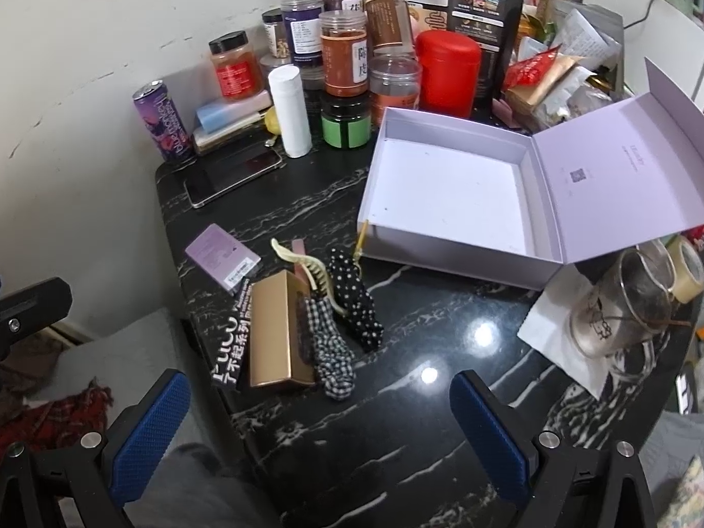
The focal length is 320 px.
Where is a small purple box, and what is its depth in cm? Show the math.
Location: (223, 255)
Opposite edges: (206, 274), (236, 239)
Apparent size = √((236 − 206)² + (274 − 239)²) = 46 px
True size ≈ 5.2 cm
Distance from the camera = focal length × true size ÷ apparent size = 320 × 5.2 ÷ 46 = 36.2 cm
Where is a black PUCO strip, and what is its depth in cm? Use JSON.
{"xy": [231, 343], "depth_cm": 28.9}
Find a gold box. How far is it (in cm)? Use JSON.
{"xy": [276, 332], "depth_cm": 26.1}
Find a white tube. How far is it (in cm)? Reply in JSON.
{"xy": [290, 110], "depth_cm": 36.7}
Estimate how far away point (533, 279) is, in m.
0.283
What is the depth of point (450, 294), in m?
0.310
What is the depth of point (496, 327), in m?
0.286
